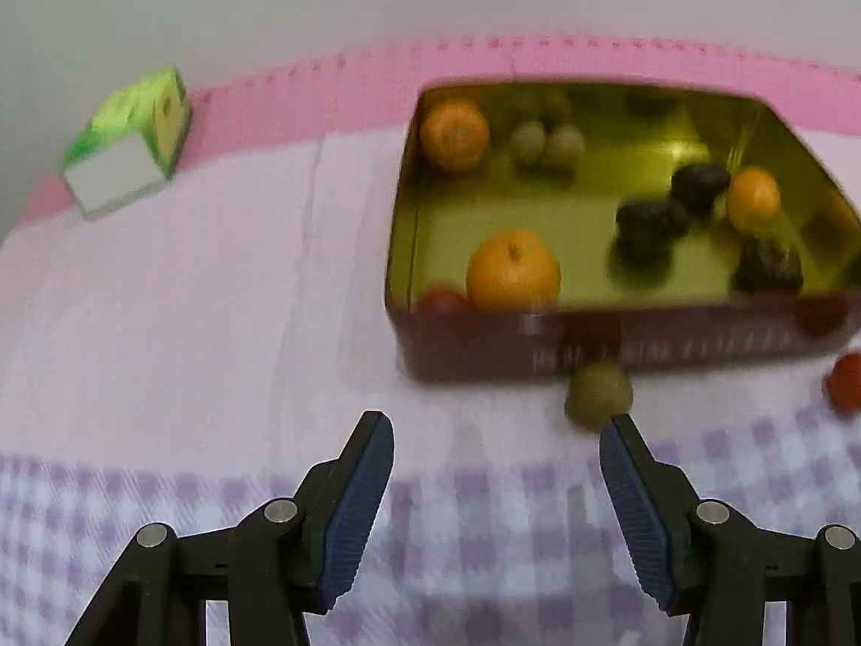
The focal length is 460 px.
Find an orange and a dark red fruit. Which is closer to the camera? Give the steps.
Orange: pixel (514, 273), depth ~ 18.7 cm
Dark red fruit: pixel (858, 381), depth ~ 15.9 cm
Depths: 15.9 < 18.7
Closer: dark red fruit
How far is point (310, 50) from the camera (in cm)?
39.5
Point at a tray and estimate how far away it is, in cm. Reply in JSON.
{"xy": [684, 313], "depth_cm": 15.6}
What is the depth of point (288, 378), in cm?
19.4
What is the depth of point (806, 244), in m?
0.236
